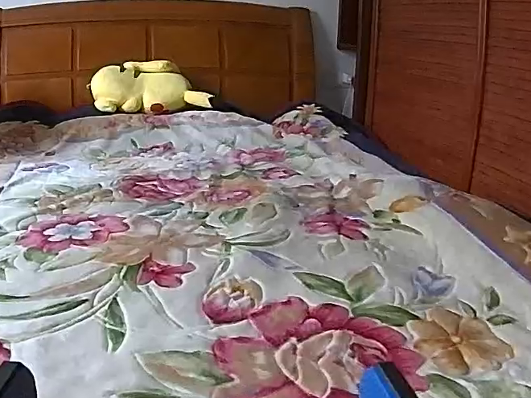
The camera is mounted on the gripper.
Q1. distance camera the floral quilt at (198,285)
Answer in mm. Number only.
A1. 715

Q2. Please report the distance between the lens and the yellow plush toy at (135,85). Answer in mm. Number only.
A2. 1704

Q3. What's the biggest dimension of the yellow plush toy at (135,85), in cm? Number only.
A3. 36.0

